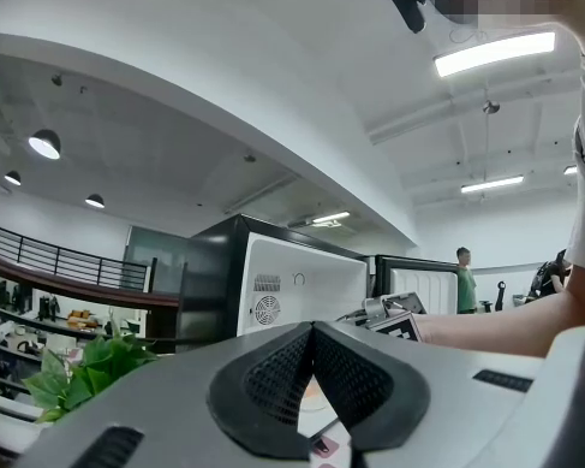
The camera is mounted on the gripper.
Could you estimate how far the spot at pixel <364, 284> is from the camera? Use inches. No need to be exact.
19 in
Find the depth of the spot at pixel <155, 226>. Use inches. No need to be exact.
157 in
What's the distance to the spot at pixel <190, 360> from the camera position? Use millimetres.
63 mm
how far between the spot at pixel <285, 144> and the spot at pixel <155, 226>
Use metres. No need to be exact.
4.27 m
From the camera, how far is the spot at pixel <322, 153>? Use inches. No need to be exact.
67 in
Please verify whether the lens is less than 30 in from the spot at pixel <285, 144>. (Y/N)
N
